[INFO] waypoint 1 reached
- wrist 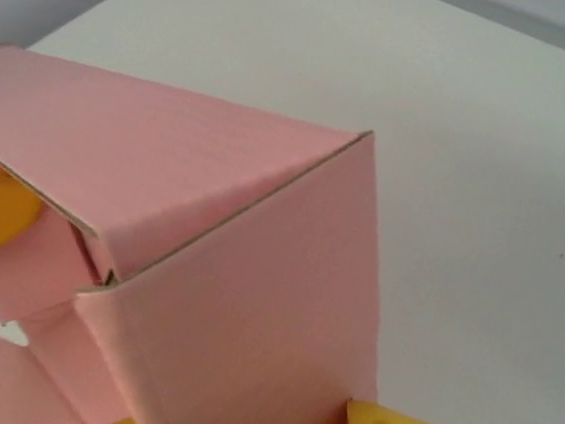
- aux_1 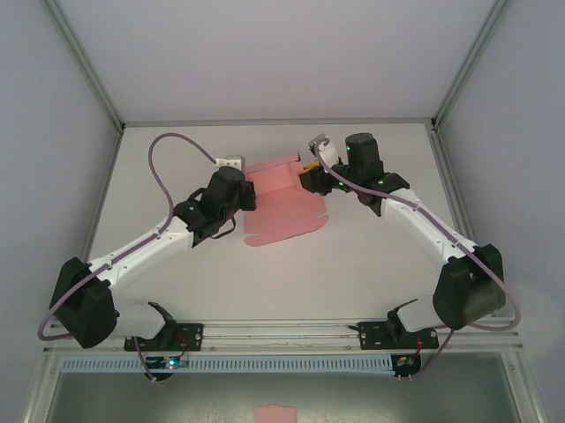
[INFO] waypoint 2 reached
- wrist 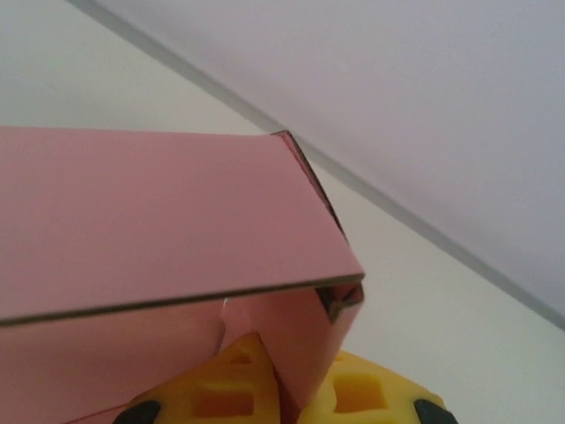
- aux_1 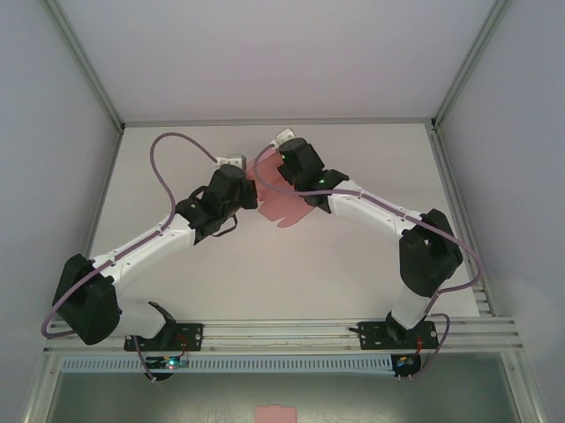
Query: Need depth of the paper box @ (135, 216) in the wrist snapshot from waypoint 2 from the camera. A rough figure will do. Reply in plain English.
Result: It's about 2 inches away.
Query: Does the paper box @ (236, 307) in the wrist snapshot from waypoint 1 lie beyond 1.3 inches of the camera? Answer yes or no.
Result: yes
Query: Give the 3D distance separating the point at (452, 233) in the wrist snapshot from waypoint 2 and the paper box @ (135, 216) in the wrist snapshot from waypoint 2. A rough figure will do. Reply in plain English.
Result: I'd say 20 inches.
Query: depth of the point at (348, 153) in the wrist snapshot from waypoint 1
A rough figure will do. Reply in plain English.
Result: 3 inches.
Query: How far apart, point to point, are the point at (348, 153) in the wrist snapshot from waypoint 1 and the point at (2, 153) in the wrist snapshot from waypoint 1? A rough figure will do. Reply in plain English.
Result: Best guess: 2 inches.
